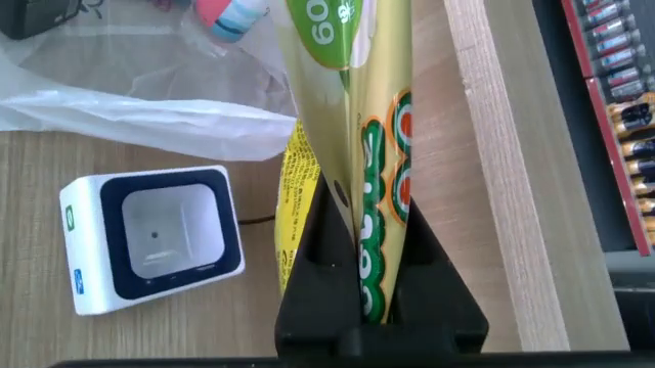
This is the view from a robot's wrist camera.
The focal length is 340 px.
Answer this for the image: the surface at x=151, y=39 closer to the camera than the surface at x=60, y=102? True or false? False.
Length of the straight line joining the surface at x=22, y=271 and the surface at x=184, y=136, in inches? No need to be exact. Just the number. 6
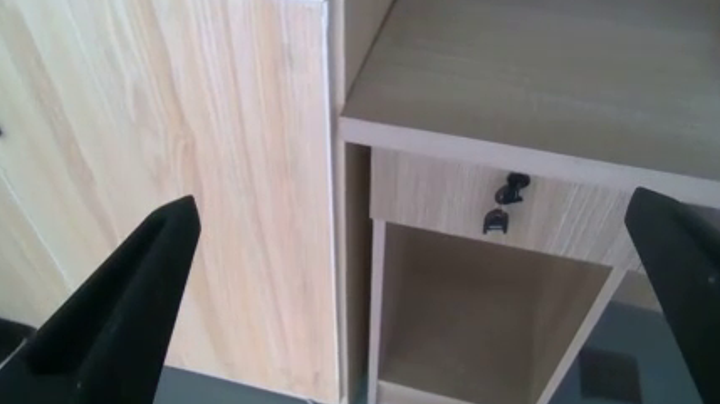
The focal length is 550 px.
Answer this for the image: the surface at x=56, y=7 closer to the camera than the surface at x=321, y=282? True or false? True.
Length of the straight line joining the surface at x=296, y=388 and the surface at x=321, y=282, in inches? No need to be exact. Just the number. 13
